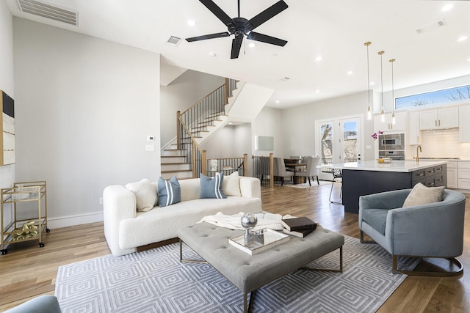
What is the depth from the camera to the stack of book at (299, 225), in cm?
194.2
